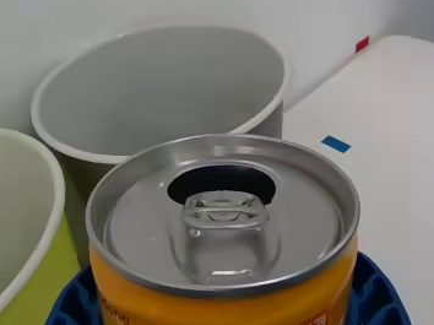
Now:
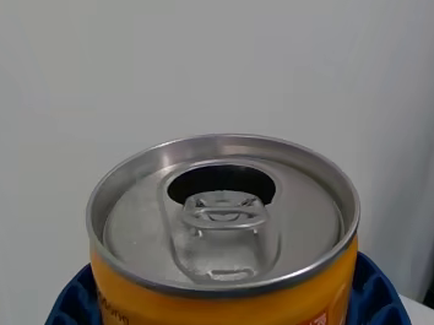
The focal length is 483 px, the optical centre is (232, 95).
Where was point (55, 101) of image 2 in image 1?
out of view
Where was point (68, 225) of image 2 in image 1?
out of view
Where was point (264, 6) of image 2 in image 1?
out of view
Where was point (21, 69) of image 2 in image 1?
out of view
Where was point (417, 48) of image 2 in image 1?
out of view
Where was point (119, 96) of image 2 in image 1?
out of view
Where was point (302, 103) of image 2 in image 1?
out of view
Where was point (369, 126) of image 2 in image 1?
out of view
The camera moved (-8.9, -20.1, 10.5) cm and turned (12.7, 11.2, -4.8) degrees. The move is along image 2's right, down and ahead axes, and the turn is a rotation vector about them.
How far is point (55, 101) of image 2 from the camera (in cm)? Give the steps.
Match in image 1: out of view, so can't triangulate
Depth ≈ 26.0 cm
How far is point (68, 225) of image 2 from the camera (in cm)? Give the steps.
Match in image 1: out of view, so can't triangulate
Depth ≈ 28.9 cm
